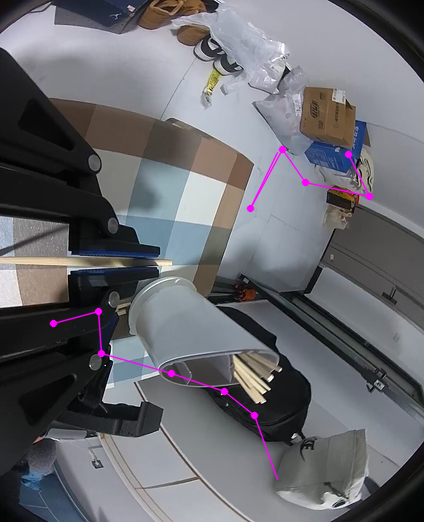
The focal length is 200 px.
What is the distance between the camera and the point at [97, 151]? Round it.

About 6 inches

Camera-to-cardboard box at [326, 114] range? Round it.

About 22 inches

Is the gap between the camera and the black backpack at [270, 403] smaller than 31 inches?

Yes

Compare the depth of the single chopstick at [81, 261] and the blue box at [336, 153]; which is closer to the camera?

The single chopstick

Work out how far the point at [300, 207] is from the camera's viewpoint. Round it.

About 50 inches

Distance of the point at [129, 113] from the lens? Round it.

About 6 inches

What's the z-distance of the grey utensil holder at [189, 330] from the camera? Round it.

About 8 inches

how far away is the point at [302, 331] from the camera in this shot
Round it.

About 44 inches

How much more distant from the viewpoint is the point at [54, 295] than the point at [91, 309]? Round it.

About 5 inches

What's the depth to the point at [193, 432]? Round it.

About 14 inches

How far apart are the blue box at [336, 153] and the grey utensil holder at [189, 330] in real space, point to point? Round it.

About 45 inches

